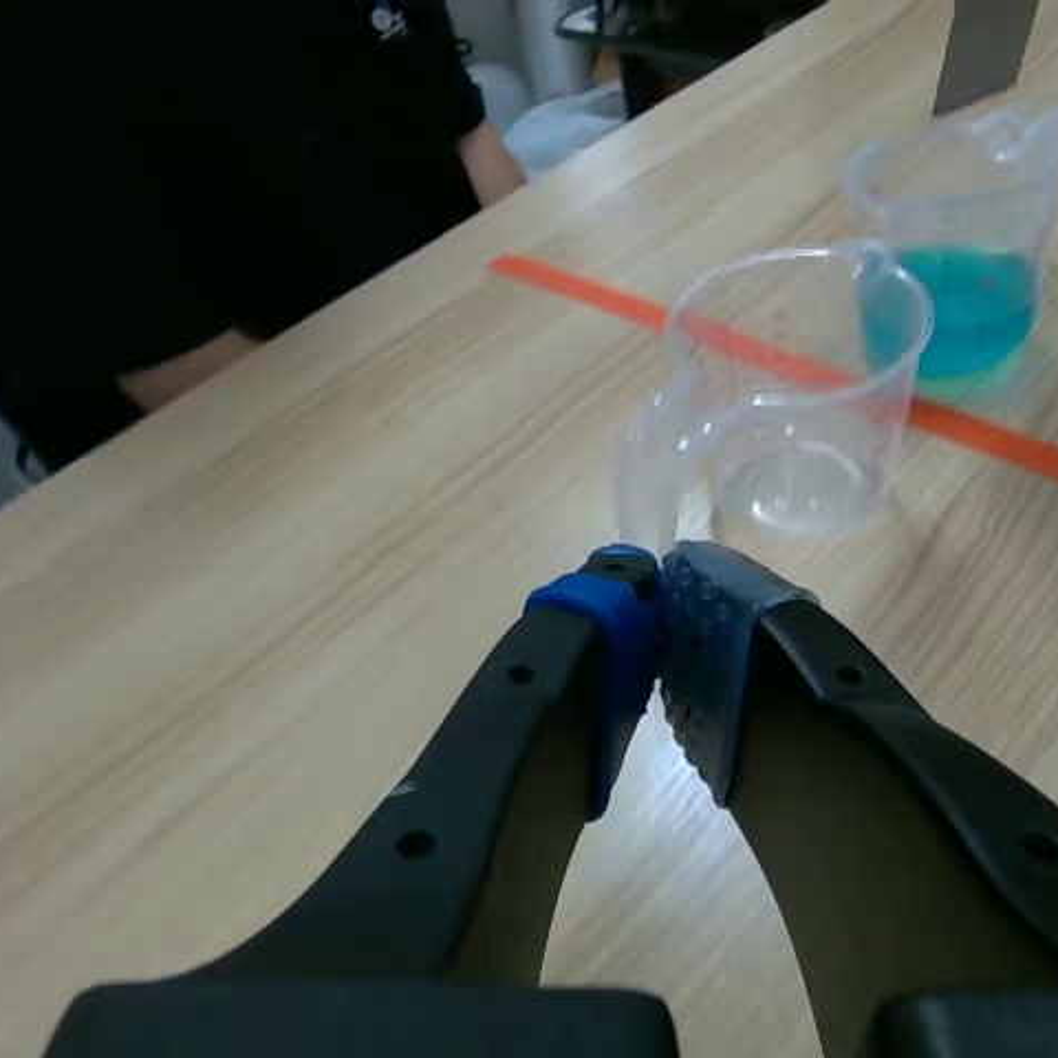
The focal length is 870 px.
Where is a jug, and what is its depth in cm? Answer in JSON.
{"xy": [953, 203], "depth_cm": 34.4}
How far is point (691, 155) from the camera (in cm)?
61.0
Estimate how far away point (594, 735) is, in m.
0.108
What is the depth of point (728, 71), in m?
0.700
